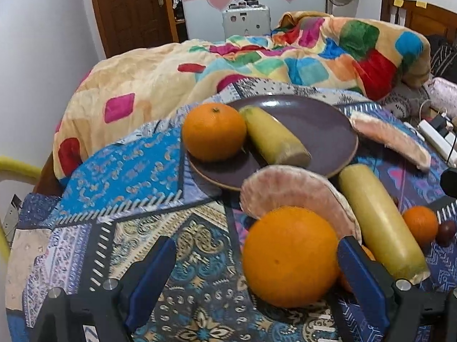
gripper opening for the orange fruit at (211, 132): 0.066 meters.
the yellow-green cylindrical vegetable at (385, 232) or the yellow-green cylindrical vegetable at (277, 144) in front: The yellow-green cylindrical vegetable at (385, 232).
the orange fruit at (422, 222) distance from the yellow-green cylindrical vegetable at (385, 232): 0.039 meters.
